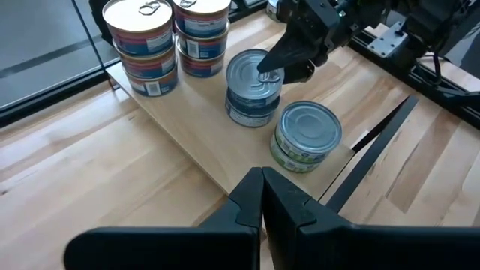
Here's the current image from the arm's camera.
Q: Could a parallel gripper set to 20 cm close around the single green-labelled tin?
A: yes
